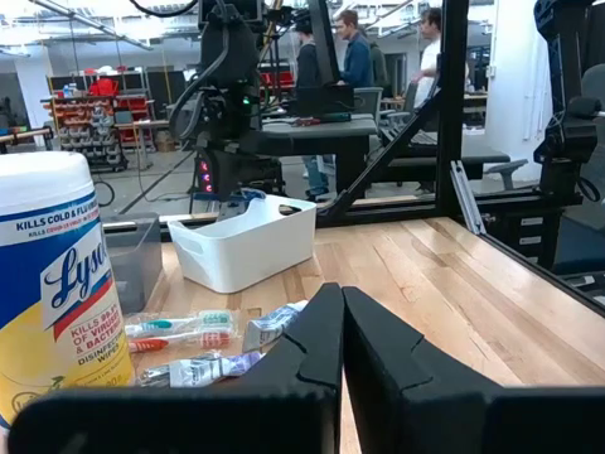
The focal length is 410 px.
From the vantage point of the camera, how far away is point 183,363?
1.189 feet

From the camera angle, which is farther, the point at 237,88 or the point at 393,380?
the point at 237,88

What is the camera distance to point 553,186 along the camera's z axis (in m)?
0.790

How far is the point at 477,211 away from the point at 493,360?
1.309 feet

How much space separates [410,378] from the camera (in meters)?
0.060

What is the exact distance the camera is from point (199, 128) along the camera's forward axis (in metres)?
0.549

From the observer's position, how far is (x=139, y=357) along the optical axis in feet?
1.327

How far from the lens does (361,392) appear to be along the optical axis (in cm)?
8.3

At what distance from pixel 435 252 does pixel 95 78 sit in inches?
170.87

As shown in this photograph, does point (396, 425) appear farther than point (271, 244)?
No

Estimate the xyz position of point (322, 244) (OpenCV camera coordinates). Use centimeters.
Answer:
(3.3, 2.9, 68.5)

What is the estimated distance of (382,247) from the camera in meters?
0.649

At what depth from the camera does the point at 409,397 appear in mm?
57

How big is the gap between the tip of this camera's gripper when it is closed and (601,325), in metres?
0.446

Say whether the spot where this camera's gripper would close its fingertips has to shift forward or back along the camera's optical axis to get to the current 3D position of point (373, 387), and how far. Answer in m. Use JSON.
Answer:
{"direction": "back", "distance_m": 0.035}

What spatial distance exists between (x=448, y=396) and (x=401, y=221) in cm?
73.9

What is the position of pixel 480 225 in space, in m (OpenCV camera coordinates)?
(0.311, -0.003, 0.709)

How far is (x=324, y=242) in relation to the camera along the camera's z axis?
0.684 m

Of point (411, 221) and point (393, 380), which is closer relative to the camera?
point (393, 380)

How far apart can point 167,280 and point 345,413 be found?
0.371m

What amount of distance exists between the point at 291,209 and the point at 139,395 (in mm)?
600

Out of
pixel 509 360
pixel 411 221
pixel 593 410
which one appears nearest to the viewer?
pixel 593 410

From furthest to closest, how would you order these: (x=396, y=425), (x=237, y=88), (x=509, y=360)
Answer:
(x=237, y=88), (x=509, y=360), (x=396, y=425)

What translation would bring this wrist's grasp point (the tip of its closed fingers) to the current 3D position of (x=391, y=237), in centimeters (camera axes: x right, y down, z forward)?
(13.9, -0.2, 57.9)

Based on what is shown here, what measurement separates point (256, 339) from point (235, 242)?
14.5 cm

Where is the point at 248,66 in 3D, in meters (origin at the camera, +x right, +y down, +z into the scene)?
(-0.068, -0.203, 0.516)

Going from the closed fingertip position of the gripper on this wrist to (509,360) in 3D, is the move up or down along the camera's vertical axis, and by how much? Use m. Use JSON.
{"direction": "down", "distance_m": 0.106}
